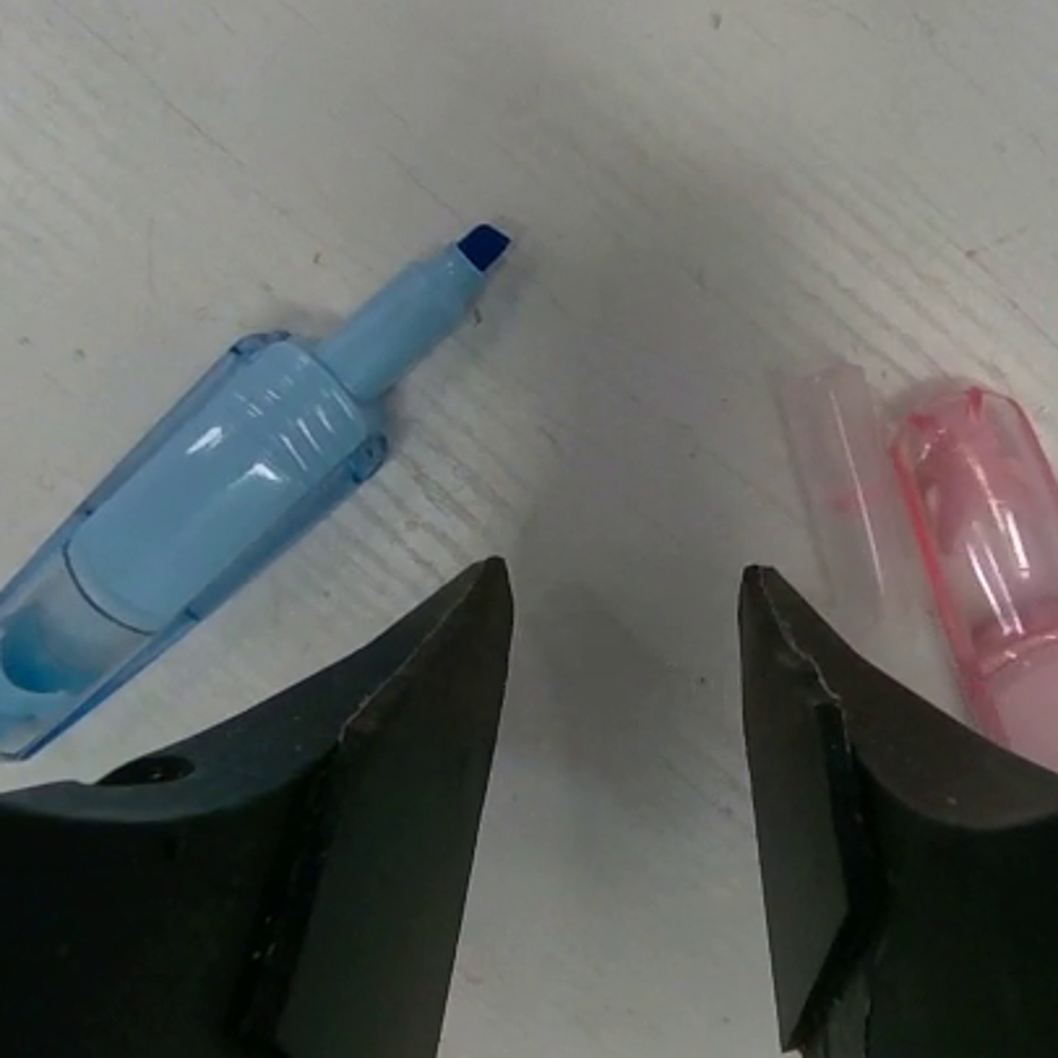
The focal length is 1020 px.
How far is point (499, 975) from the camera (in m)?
0.176
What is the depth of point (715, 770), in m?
0.168
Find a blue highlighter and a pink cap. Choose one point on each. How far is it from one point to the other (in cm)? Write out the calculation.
Blue highlighter: pixel (280, 431), depth ~ 14.5 cm
Pink cap: pixel (1043, 660), depth ~ 15.6 cm
Gap across the image ~ 11.8 cm
Depth gap = 15.6 - 14.5 = 1.1 cm
Total distance = sqrt(gap across the image**2 + depth gap**2) = sqrt(11.8**2 + 1.1**2) = 11.9 cm
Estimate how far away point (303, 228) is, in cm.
15.2
